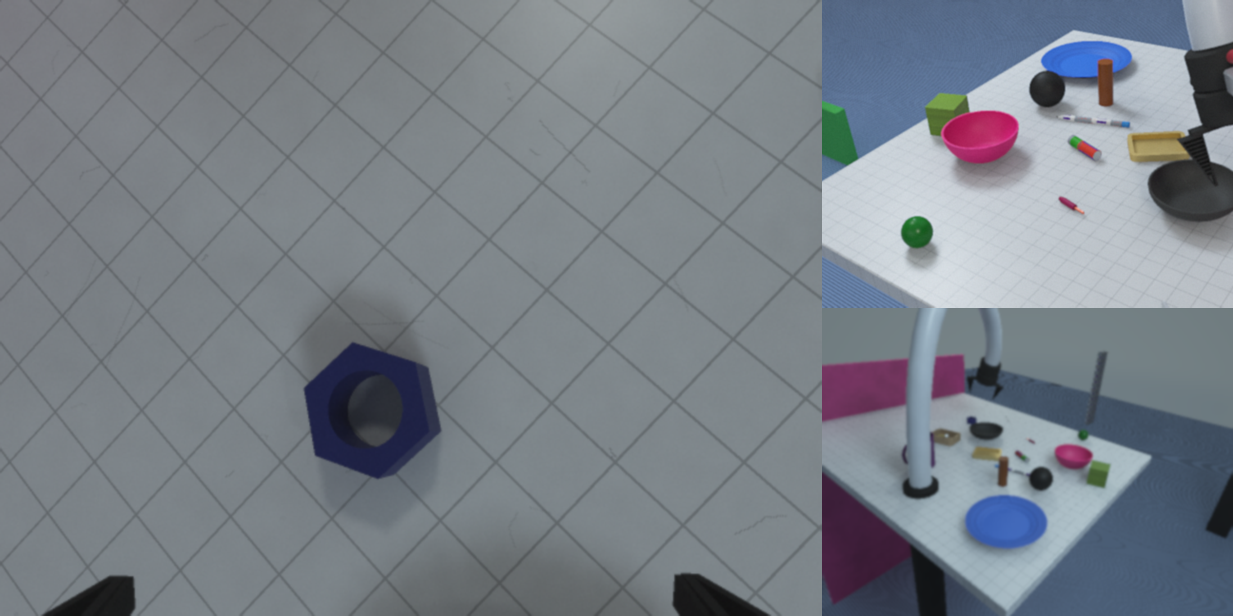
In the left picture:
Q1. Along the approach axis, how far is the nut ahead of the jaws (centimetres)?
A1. Roughly 12.2 centimeters

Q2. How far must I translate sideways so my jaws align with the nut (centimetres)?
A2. Left 2.3 centimeters

